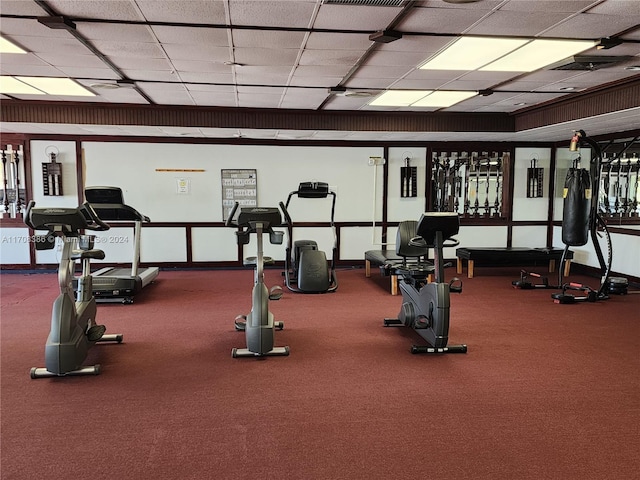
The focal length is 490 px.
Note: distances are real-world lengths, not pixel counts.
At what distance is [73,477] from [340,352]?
7.71 ft

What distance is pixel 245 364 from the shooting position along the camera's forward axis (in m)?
4.03

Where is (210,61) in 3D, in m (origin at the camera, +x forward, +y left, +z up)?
(4.45, 1.00, 1.63)

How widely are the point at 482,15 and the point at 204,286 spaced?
537cm

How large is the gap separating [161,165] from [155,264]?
1740 mm

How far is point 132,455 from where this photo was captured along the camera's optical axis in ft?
8.74

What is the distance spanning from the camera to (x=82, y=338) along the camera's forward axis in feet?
12.9

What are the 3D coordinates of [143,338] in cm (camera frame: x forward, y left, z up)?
(473, 171, -96)

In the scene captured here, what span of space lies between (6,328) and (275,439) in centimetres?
365

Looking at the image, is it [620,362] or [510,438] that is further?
[620,362]

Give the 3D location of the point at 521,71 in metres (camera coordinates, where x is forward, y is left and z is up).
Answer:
(4.77, -1.97, 1.65)

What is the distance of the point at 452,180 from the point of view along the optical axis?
9.01 meters

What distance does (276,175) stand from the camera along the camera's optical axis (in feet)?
28.6

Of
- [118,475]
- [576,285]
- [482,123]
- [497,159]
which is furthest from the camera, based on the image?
[497,159]

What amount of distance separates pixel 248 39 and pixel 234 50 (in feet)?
1.11

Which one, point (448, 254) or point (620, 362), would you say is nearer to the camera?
point (620, 362)

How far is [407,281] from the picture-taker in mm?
5129

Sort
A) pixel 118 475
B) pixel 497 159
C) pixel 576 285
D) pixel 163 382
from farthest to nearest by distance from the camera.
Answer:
pixel 497 159
pixel 576 285
pixel 163 382
pixel 118 475

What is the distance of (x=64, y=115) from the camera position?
270 inches

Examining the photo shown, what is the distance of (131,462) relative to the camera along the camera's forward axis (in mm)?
2598

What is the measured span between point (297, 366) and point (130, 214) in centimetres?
342

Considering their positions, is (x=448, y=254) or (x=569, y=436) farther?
(x=448, y=254)

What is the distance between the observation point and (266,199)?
8.77 m
